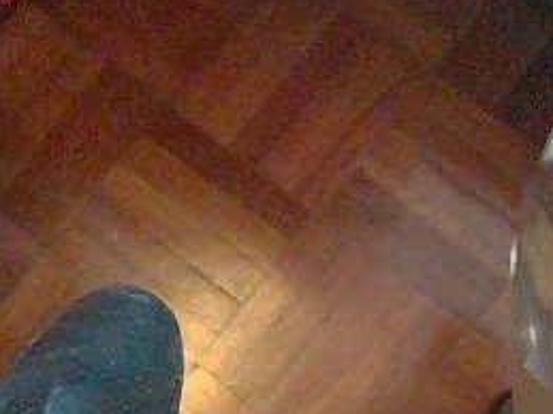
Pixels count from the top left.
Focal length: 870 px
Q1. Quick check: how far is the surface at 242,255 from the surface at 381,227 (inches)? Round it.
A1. 4 inches

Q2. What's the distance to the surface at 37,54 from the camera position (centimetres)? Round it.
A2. 63 centimetres

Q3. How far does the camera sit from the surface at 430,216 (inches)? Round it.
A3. 23 inches

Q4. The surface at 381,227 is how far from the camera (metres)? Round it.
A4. 0.58 metres

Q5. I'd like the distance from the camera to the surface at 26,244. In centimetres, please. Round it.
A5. 60 centimetres

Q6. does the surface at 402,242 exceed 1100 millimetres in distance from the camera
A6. No

